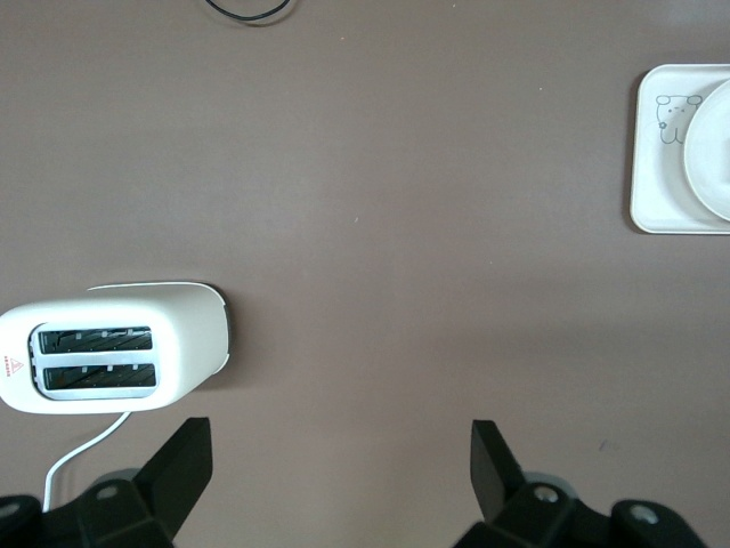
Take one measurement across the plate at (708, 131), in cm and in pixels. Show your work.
True size ≈ 14.4 cm
Edge pixels: (707, 97), (707, 208)
Apparent size = 208 - 97 = 111 px
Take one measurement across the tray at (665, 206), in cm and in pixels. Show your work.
True size ≈ 22.1 cm
Edge pixels: (680, 65), (680, 233)
Apparent size = 233 - 65 = 168 px
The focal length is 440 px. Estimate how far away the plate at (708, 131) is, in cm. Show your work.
Distance = focal length × true size / apparent size = 440 × 14.4 / 111 = 57.1 cm
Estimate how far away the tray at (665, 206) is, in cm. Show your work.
Distance = focal length × true size / apparent size = 440 × 22.1 / 168 = 57.9 cm
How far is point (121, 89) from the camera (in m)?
0.608
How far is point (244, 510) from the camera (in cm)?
65.8
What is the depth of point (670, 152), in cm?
59.0
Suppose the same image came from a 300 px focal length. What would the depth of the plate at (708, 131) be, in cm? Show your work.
Distance = focal length × true size / apparent size = 300 × 14.4 / 111 = 38.9 cm
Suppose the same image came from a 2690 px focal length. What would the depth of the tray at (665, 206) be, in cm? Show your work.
Distance = focal length × true size / apparent size = 2690 × 22.1 / 168 = 353.9 cm
